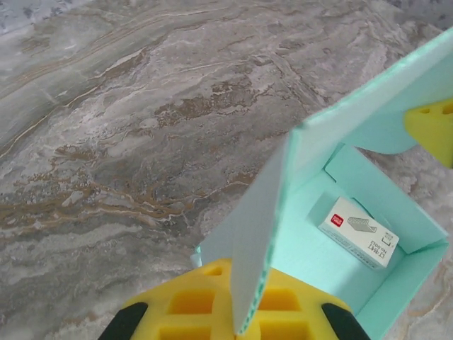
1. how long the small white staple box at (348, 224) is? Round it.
approx. 0.06 metres
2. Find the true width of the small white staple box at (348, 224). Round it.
approx. 0.03 metres
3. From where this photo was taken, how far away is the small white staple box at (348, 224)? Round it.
approx. 0.22 metres
